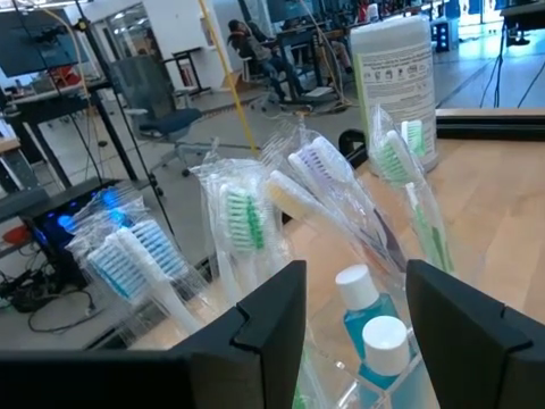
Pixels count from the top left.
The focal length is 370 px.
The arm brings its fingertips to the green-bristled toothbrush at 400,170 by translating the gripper 3.0 centimetres to the right, 0.9 centimetres up and 8.7 centimetres forward.
